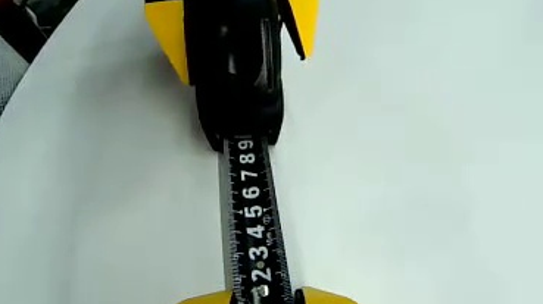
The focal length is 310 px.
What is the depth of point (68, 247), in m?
0.142
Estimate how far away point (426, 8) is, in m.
0.302
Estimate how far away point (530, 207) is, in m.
0.149
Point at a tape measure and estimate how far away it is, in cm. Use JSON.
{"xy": [261, 285], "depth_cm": 11.5}
